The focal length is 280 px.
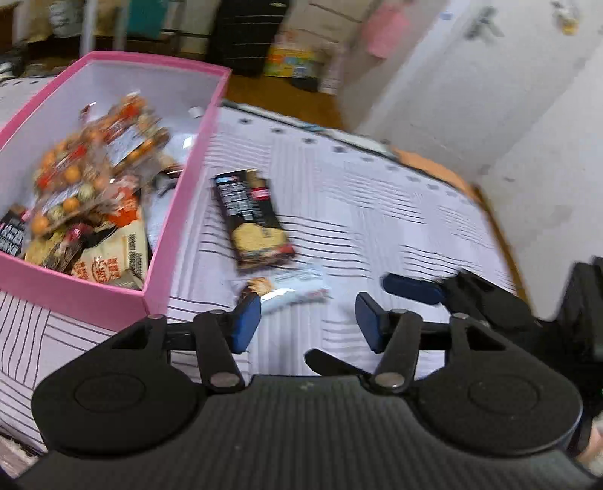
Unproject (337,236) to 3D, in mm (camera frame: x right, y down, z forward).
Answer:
(39, 5, 346)

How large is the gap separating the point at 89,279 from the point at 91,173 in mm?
84

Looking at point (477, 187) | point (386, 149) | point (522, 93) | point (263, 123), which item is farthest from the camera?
point (477, 187)

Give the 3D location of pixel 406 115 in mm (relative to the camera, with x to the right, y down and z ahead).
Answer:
(511, -593, 1273)

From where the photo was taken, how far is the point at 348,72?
149.8cm

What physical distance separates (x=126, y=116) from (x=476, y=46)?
1.408 metres

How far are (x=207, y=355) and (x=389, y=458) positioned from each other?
0.054 meters

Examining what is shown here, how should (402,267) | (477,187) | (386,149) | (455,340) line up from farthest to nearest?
(477,187), (386,149), (402,267), (455,340)

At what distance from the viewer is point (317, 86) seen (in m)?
1.613

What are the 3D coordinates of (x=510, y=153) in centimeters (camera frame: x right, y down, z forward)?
(133.8, -51.5, 141.8)

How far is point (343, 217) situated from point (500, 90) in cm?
142.5

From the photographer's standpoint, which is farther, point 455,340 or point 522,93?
point 522,93

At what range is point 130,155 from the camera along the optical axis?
213 mm

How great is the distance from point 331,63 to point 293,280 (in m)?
1.643

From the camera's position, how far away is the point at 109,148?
0.719 feet

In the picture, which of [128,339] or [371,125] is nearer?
[128,339]

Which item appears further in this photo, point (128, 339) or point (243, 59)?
point (243, 59)

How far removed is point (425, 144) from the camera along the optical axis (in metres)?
1.425

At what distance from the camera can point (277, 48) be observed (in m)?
1.338

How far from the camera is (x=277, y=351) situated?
0.237 metres

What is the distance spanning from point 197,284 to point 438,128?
1497 millimetres

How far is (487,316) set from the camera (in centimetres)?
15.8

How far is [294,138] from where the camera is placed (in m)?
0.438
